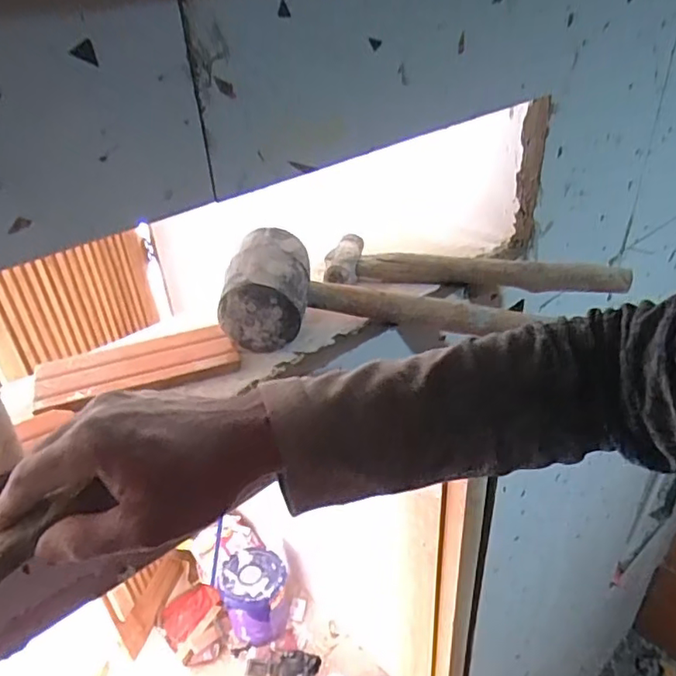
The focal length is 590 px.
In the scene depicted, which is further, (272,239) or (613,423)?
(272,239)

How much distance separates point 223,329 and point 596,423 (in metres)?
0.284

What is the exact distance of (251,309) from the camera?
455mm

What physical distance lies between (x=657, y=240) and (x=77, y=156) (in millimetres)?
870

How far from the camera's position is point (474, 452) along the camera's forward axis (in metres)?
0.352

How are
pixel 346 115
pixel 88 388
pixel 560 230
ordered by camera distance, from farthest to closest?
1. pixel 560 230
2. pixel 88 388
3. pixel 346 115

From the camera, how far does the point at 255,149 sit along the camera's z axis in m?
0.355

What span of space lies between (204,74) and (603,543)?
204.1 cm

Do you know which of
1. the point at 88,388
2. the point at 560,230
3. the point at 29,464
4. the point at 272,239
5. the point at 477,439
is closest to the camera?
the point at 29,464

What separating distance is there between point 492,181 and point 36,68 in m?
0.448

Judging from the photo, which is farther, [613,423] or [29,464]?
[613,423]

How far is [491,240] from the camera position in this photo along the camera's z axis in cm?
65.5

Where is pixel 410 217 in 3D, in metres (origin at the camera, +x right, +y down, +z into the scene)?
(0.077, -0.126, 0.631)

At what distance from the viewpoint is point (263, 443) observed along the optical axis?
32.2 cm

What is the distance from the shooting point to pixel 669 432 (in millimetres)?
327

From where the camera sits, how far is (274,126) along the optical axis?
36.0 cm

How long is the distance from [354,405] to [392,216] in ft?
1.121

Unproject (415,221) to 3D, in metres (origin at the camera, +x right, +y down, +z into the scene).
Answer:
(0.083, -0.123, 0.635)

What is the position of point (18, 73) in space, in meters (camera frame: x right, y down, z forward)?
(-0.133, -0.111, 0.265)

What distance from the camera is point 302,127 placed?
374 mm

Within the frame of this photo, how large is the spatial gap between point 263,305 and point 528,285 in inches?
10.21

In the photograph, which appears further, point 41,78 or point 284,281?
point 284,281

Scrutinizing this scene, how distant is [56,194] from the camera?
0.959 ft
